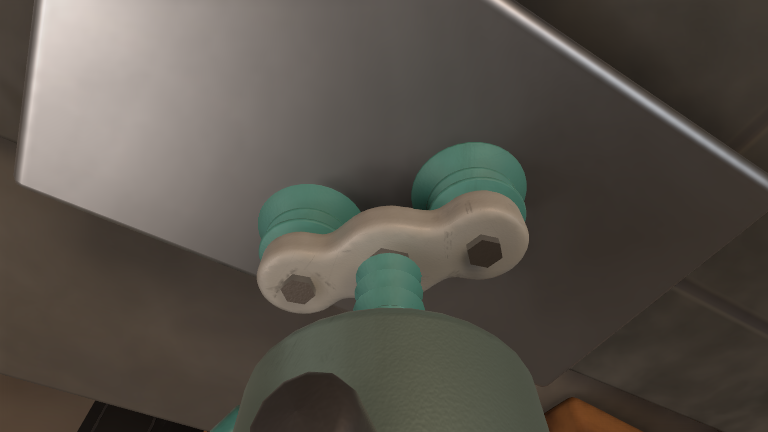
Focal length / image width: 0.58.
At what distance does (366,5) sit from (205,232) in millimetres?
81

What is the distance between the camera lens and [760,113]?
0.141 meters

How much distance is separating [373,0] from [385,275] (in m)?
0.062

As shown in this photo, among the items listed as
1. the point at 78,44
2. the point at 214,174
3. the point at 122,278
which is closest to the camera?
the point at 78,44

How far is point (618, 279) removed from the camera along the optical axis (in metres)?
0.150

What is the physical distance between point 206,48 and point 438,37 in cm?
5.5

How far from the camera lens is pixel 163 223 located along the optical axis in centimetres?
13.6

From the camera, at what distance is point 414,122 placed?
0.118 metres

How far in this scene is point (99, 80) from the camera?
112 mm

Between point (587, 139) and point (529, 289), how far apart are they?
5.5cm

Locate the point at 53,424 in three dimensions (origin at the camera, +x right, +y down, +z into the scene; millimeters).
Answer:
(-965, 609, 1325)

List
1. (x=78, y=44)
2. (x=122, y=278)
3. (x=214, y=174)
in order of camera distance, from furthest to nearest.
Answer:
1. (x=122, y=278)
2. (x=214, y=174)
3. (x=78, y=44)

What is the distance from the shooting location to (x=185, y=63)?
109mm

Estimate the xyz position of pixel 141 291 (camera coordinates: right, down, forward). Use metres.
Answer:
(-0.103, 0.032, 0.192)

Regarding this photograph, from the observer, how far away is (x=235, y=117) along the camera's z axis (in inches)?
4.62

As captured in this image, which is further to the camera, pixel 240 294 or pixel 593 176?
pixel 240 294

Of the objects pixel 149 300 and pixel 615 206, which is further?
pixel 149 300

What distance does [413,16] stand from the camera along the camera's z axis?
0.104 meters

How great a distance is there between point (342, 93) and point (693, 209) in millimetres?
108

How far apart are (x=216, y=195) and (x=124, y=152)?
0.026 m

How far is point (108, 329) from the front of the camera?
20.6cm

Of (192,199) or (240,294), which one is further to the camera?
(240,294)

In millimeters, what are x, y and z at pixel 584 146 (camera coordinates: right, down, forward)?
(54, -19, 123)
